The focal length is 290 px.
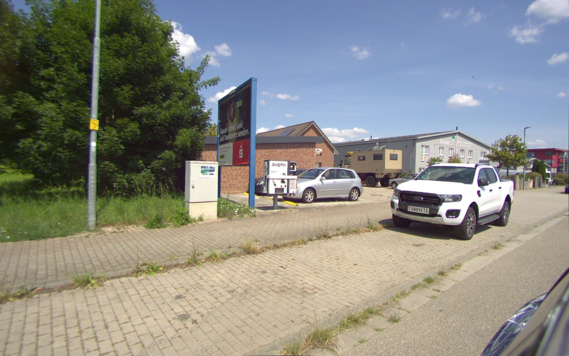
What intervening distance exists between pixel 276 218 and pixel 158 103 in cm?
704

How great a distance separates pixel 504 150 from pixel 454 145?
14.3 metres

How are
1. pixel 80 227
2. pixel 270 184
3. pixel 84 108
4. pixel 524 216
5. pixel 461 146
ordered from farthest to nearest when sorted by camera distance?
1. pixel 461 146
2. pixel 524 216
3. pixel 84 108
4. pixel 270 184
5. pixel 80 227

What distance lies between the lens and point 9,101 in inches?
372

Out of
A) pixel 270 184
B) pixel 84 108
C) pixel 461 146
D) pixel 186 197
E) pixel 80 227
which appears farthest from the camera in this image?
pixel 461 146

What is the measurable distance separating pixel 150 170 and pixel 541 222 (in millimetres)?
14110

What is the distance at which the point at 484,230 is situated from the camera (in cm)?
793

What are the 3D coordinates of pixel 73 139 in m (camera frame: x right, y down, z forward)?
(-6.97, -1.13, 9.87)

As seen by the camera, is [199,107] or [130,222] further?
[199,107]

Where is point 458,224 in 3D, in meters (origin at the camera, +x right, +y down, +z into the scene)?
(4.12, 1.11, 6.81)

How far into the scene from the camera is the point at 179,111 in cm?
1173

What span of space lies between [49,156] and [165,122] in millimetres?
4469

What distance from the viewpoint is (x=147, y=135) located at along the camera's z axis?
11619 millimetres

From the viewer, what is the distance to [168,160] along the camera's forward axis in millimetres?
11665

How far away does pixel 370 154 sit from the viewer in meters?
27.2

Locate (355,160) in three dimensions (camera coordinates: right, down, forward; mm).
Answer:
(7294, -1351, 28868)

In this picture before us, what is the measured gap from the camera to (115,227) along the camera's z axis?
6.12 meters

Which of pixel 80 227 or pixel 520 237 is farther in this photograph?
pixel 520 237

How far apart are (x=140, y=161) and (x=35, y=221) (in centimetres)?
701

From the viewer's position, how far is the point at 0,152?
986 centimetres

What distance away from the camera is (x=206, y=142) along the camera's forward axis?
579 inches

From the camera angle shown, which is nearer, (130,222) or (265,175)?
(130,222)

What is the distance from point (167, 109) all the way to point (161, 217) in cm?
640
